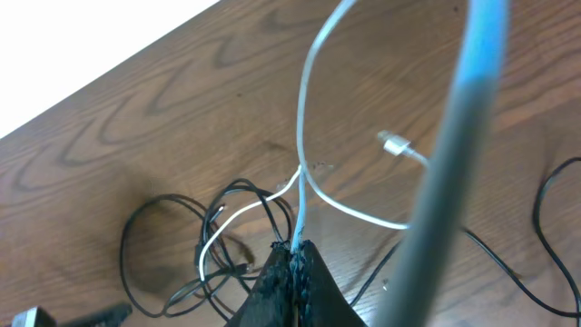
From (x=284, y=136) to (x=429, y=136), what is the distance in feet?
0.61

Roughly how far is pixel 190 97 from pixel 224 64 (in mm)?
74

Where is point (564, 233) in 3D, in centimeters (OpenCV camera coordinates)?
(29.9, 7.8, 31.6)

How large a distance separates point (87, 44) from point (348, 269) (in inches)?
19.55

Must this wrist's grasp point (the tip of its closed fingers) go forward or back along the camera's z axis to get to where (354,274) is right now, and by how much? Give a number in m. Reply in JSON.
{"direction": "forward", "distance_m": 0.275}

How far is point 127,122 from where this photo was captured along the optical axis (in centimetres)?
48.2

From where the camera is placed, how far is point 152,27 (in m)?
0.46

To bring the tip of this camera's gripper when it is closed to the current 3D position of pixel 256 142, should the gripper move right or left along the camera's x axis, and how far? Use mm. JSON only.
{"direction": "left", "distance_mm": 44}

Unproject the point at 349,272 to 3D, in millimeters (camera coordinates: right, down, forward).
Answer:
(77, 139, 371)

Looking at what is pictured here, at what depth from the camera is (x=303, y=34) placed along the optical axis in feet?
1.36

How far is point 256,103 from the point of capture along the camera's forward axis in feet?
1.39

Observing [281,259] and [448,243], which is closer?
[281,259]

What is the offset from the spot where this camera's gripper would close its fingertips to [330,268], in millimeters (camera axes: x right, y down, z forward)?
(55, 102, 283)

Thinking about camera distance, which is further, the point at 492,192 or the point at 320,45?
the point at 320,45

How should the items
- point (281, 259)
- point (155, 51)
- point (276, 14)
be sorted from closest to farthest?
1. point (281, 259)
2. point (276, 14)
3. point (155, 51)

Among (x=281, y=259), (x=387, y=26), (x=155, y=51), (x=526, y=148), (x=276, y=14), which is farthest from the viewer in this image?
(x=155, y=51)

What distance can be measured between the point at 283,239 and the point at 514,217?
273 mm

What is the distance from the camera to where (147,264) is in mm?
449

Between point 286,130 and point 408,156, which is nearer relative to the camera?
point 408,156

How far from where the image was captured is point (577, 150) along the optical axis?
319mm

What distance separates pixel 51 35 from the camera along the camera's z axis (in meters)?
0.41

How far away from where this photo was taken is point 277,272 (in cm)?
7.8

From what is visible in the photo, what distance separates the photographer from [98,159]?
49.1cm

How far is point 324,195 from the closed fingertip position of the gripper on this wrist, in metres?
0.29

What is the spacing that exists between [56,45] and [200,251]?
0.36m

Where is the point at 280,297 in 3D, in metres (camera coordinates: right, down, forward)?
(-0.002, 0.031, 0.067)

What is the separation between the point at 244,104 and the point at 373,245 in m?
0.26
